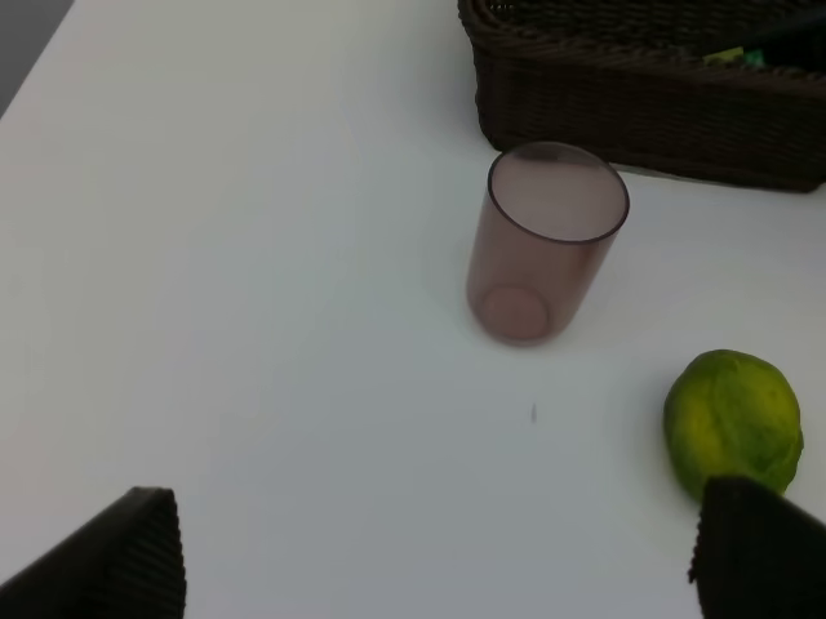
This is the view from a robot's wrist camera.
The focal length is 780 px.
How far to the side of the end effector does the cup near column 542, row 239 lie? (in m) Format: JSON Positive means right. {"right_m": 0.053}
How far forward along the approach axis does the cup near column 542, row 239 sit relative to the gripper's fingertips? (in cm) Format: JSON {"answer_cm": 23.4}
